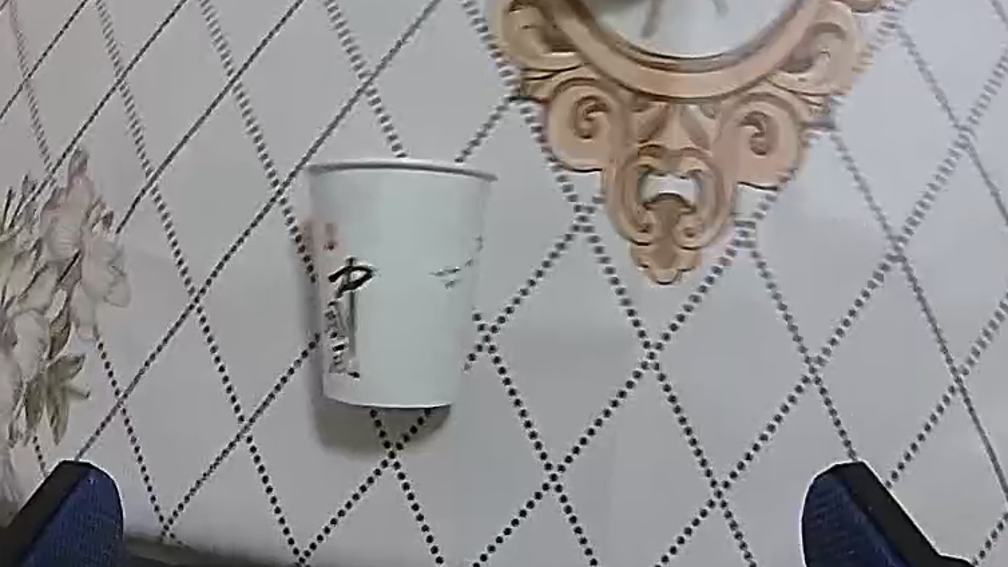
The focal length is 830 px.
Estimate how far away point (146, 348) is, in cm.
38.0
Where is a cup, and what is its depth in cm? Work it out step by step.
Location: (396, 226)
Edge pixels: (401, 159), (401, 407)
Span in pixels = 407 - 159 = 248 px
Physical span ≈ 9.2 cm
Distance = focal length · physical span / span in pixels = 830 · 9.2 / 248 = 30.8 cm
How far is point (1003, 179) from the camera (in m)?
0.321
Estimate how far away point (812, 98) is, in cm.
34.5
